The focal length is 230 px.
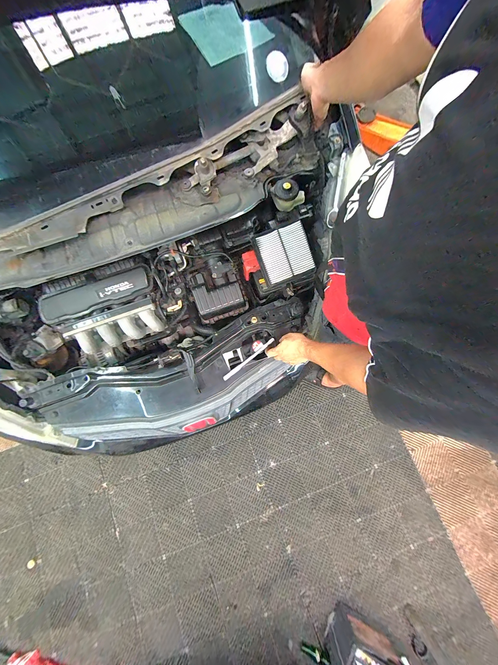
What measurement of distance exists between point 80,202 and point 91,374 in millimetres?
490

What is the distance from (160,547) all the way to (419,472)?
148.3cm

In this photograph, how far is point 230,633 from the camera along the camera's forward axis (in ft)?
3.907

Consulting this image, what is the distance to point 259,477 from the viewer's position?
129.2 cm

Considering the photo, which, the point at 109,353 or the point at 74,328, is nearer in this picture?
the point at 74,328

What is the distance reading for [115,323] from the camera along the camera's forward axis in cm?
75.2

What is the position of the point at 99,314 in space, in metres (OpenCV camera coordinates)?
(-0.452, -0.056, 0.693)

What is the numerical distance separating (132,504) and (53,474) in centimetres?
49.6

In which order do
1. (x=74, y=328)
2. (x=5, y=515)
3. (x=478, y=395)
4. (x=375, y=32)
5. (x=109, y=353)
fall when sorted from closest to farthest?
(x=478, y=395), (x=375, y=32), (x=74, y=328), (x=109, y=353), (x=5, y=515)

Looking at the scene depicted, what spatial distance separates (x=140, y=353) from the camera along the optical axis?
950 millimetres

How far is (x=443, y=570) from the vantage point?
3.991ft

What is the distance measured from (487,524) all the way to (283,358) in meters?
1.550

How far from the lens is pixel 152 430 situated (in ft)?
2.477

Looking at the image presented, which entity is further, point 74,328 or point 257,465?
point 257,465

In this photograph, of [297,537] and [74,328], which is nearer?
[74,328]

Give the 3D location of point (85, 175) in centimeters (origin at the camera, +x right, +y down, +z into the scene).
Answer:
(-41.7, -39.9, 58.5)

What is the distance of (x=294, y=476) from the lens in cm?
128.9

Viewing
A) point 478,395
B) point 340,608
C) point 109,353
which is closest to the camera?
point 478,395

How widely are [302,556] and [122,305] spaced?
5.017 feet

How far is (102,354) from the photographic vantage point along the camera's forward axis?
866mm

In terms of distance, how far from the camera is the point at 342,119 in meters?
0.644

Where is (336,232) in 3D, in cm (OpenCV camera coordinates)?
(16.0, -18.2, 41.8)

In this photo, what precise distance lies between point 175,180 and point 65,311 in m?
0.505
